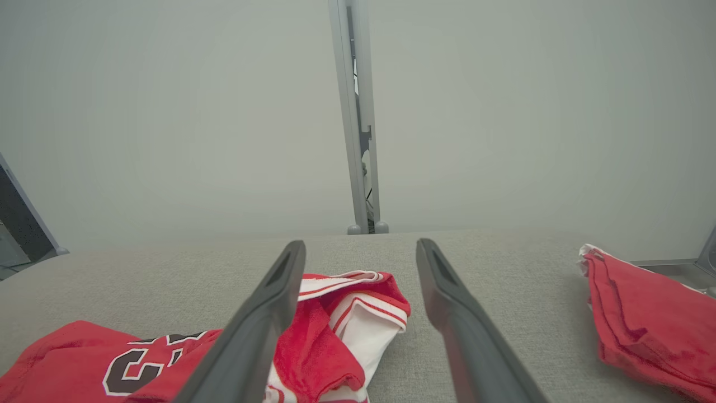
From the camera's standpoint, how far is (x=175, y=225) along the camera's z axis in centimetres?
80.3

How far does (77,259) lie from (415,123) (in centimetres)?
75.3

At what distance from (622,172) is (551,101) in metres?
0.263

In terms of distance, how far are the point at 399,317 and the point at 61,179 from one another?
3.410 ft

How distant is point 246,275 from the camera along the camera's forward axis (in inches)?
15.12

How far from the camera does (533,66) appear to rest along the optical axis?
1.871 feet

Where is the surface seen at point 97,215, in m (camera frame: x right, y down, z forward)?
(-0.770, -0.029, 0.797)

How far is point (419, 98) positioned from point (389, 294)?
1.733 ft

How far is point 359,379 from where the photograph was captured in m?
0.179

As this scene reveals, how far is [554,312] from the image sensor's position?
282 millimetres

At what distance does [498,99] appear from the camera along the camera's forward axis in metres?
0.607

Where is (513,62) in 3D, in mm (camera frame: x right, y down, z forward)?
(329, -342, 571)

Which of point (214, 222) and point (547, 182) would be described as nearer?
point (547, 182)

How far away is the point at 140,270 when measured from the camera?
43.2cm

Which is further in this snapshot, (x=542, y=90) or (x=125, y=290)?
(x=542, y=90)

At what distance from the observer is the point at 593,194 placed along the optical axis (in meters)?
0.679

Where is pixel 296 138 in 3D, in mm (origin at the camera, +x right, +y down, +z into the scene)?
(-150, -211, 677)

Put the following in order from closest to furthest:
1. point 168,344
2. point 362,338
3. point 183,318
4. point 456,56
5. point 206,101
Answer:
point 362,338
point 168,344
point 183,318
point 456,56
point 206,101

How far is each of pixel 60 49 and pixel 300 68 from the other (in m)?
0.567

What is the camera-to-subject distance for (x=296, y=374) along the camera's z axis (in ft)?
0.596

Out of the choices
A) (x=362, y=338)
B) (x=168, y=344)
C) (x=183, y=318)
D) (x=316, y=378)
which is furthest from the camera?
(x=183, y=318)

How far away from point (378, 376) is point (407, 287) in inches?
4.69

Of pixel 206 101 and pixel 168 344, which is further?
pixel 206 101
